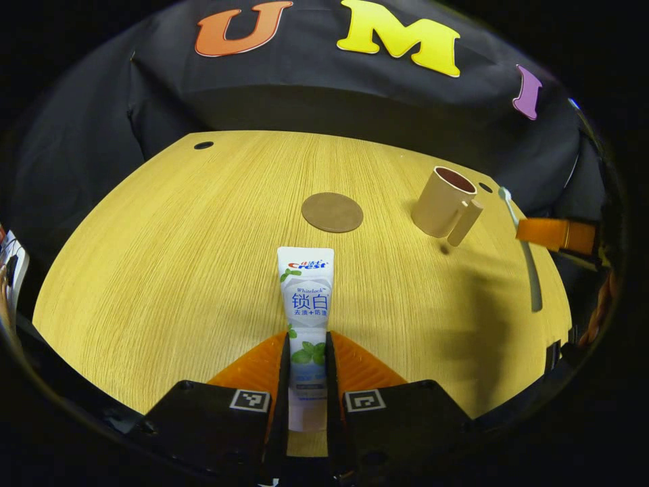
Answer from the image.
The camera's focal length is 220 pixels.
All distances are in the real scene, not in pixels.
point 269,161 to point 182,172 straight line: 18 centimetres
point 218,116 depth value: 45 centimetres
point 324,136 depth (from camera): 51 centimetres
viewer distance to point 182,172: 33 centimetres
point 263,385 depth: 7 centimetres
